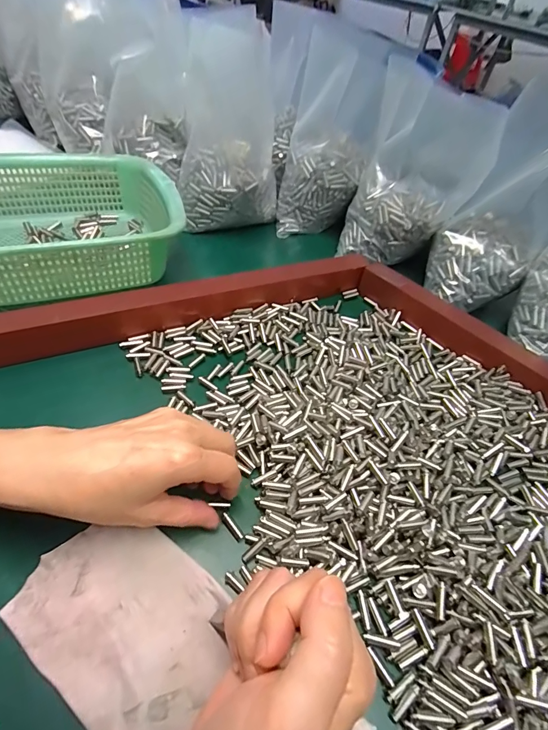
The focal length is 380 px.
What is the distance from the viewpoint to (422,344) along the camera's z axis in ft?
1.319

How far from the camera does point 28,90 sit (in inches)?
23.88

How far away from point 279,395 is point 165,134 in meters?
0.405

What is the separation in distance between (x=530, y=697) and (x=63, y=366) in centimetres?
40.6

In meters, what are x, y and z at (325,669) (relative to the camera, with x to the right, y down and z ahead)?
(0.017, 0.102, 0.127)

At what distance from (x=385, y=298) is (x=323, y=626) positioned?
37.0 centimetres

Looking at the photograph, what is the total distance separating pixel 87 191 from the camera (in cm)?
48.8

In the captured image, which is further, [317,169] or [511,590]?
[317,169]

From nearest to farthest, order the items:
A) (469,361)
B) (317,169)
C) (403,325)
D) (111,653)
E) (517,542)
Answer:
(111,653)
(517,542)
(469,361)
(403,325)
(317,169)

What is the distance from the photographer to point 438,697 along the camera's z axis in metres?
0.205

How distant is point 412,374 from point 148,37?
1.555ft

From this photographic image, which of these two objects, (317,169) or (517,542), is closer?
(517,542)

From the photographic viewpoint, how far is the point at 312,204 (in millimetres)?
515

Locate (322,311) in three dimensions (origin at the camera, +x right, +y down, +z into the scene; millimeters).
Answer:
(54, -61, 425)

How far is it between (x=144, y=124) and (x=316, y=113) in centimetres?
22.2

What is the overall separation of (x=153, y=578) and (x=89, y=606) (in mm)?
36

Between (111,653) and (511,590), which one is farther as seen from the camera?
(511,590)

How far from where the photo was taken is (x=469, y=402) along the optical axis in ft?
1.167

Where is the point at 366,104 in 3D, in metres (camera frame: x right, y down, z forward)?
(0.116, -0.325, 0.470)

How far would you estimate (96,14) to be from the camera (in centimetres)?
54.2

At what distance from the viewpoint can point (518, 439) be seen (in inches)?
12.87

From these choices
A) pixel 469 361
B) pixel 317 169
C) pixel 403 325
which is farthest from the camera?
pixel 317 169

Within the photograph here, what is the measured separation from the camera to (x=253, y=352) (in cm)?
37.4
